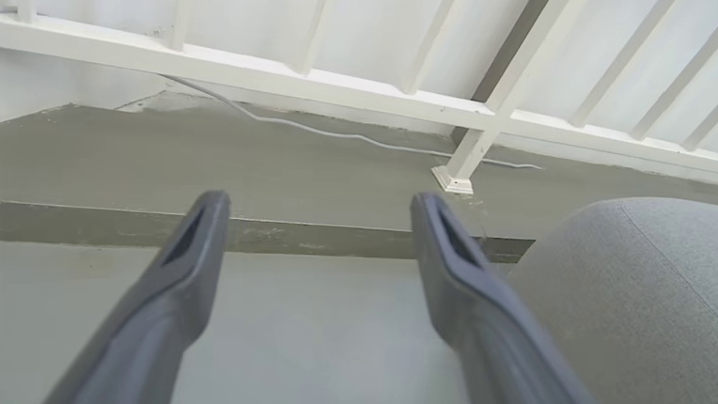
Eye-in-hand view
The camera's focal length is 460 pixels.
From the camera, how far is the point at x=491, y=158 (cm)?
Maybe 113.8 cm.

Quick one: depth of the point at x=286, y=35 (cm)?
89.3 cm or so.

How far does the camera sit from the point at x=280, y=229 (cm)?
Depth: 71.5 cm.

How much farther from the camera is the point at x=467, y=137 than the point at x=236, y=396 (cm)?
The point at x=467, y=137 sits 36.7 cm further back.

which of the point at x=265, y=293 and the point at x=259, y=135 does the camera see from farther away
That's the point at x=259, y=135.

